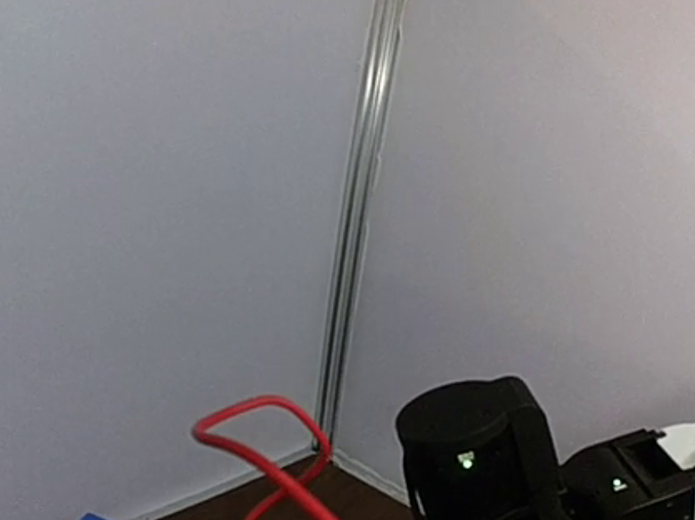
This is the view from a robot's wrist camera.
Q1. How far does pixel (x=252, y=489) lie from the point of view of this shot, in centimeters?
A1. About 79.7 centimeters

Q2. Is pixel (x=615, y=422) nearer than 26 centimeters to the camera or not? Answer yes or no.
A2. No

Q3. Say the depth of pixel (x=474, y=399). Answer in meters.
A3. About 0.264 meters

